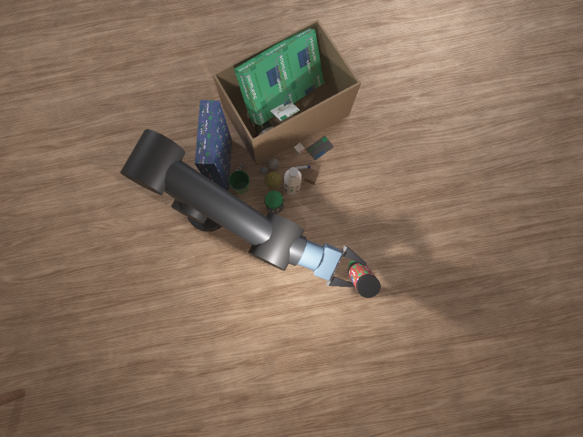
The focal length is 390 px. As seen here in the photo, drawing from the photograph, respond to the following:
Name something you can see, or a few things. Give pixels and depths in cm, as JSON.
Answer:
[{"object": "jar", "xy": [273, 202], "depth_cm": 124.9}, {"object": "cup", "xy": [240, 181], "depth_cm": 135.4}, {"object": "card", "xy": [285, 110], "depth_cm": 126.8}, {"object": "bottle", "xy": [363, 279], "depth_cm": 98.9}]

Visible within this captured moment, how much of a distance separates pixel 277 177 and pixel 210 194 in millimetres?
421

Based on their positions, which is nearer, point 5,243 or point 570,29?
point 5,243

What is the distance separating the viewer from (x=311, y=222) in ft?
4.38

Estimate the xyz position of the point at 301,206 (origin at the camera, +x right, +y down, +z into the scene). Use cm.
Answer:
(3.2, -4.2, 134.7)

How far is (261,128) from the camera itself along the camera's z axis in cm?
129.0

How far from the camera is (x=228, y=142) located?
129.7 cm

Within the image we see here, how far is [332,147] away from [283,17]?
21.98 inches

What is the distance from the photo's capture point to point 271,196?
4.111ft

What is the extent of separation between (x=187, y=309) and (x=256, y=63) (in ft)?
2.67

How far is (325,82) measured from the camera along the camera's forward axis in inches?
56.44

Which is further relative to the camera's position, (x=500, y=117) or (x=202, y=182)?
(x=500, y=117)

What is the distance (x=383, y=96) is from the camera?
1.44m

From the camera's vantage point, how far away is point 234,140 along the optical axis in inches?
54.64

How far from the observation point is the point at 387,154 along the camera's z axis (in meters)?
1.39

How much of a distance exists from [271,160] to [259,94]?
0.23 m

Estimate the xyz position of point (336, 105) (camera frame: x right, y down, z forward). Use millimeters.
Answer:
(143, -363, 1256)

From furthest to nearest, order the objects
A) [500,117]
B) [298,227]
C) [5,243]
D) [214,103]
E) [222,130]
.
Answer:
1. [500,117]
2. [5,243]
3. [222,130]
4. [214,103]
5. [298,227]
